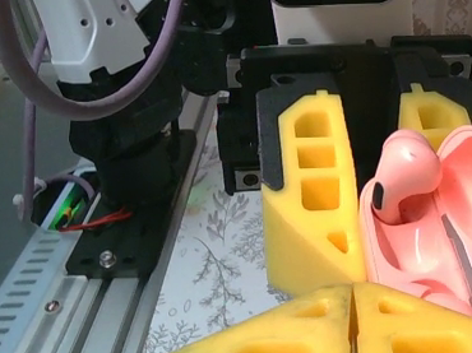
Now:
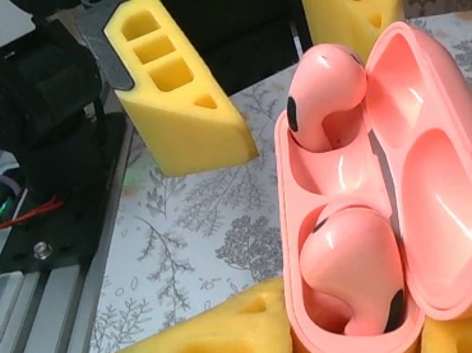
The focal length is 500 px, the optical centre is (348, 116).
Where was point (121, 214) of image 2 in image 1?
[182, 233]
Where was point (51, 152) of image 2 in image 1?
[128, 166]
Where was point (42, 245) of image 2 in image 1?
[108, 253]
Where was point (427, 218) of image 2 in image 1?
moved
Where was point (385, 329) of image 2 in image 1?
moved
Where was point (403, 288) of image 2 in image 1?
moved
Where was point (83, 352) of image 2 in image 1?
out of view
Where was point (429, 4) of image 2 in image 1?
out of view
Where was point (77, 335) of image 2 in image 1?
[128, 349]
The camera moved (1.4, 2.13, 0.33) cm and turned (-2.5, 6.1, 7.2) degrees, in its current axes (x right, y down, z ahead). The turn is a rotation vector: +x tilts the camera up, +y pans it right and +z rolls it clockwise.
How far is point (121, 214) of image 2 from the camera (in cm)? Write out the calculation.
In image 1: (182, 233)
Lens distortion: small
With the camera's turn undone = (182, 233) rotated by (2.5, -6.1, -7.2) degrees = (138, 238)
Parallax in y = 238 - 214 = 24 px
Pixels from centre = 238 - 116 = 122 px
Depth = (focal length * move down - pixels from centre * move ahead) / parallax = (500 * 2.13 - 122 * 0.33) / 24 = (1065 - 40.26) / 24 = 1024.74 / 24 = 42.7 cm
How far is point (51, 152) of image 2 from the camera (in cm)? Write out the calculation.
In image 1: (128, 166)
Lens distortion: small
With the camera's turn undone = (128, 166) rotated by (2.5, -6.1, -7.2) degrees = (70, 178)
Parallax in y = 178 - 152 = 26 px
Pixels from centre = 178 - 116 = 62 px
Depth = (focal length * move down - pixels from centre * move ahead) / parallax = (500 * 2.13 - 62 * 0.33) / 26 = (1065 - 20.46) / 26 = 1044.54 / 26 = 40.2 cm
